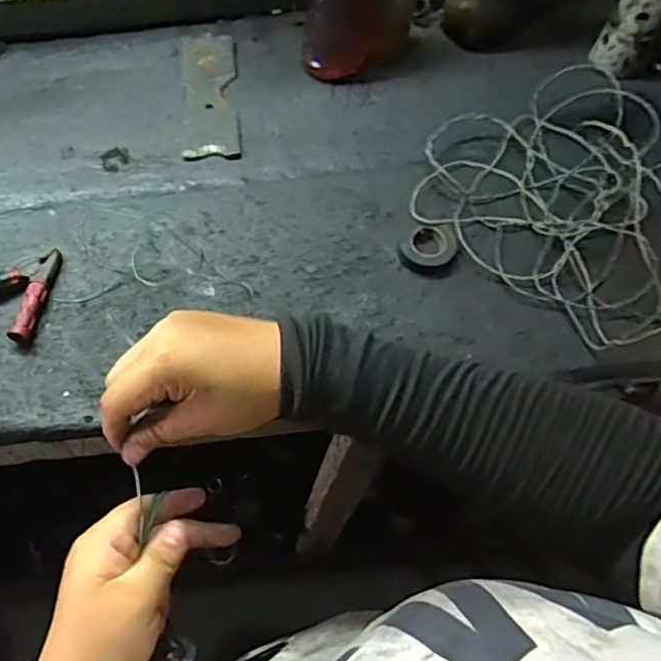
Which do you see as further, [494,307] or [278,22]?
[278,22]

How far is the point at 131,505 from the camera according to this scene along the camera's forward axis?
1.113 feet

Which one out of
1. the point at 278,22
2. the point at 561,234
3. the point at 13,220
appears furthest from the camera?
the point at 278,22

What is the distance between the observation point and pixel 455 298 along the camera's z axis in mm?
711

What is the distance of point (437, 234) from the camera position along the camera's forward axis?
737 mm

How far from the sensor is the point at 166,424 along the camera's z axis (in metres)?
0.333

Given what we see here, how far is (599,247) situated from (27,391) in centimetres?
61.2

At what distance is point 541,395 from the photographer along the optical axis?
14.03 inches

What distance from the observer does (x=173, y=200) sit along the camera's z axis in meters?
0.725

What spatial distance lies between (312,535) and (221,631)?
280 mm

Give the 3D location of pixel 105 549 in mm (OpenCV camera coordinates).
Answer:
(-123, 120, 317)

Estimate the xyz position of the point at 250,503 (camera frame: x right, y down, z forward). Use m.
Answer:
(-0.154, 0.320, 1.129)

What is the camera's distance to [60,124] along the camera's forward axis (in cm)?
77.4

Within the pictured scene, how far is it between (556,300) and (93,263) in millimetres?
488

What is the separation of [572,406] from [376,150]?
51.5cm

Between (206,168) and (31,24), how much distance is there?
1.077 feet

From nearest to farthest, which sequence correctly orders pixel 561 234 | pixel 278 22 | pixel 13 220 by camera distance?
pixel 13 220
pixel 561 234
pixel 278 22

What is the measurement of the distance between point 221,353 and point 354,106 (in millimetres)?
591

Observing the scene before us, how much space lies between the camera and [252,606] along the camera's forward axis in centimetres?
119.8

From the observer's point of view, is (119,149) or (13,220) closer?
(13,220)

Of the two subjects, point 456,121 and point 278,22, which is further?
point 278,22

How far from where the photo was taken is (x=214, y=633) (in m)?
1.188

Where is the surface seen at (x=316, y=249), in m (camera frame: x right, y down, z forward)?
(-0.024, -0.087, 0.717)
